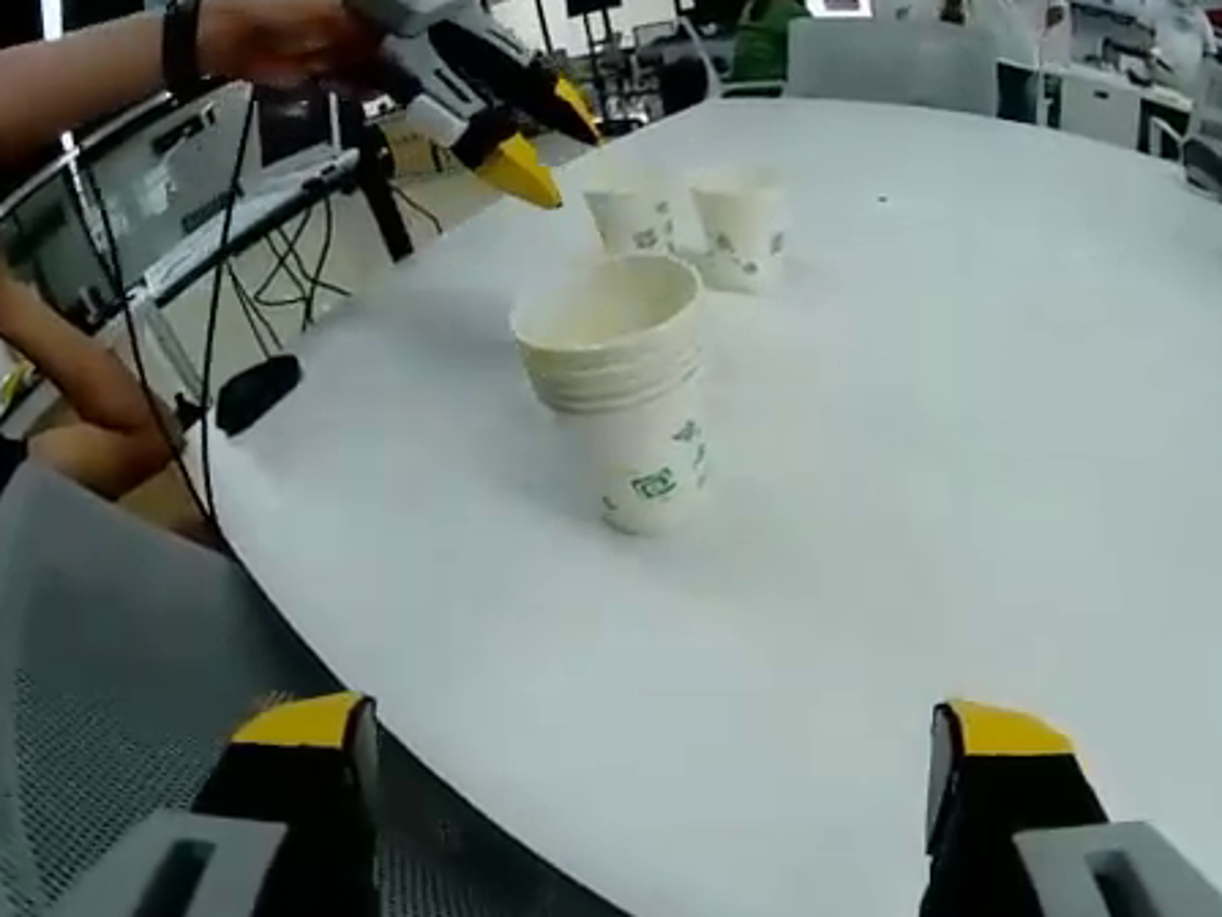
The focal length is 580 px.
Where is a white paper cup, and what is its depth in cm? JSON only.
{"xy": [631, 214], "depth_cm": 41.3}
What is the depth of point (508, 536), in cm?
28.4
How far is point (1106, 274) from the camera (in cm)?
37.6
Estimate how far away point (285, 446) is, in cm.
38.9
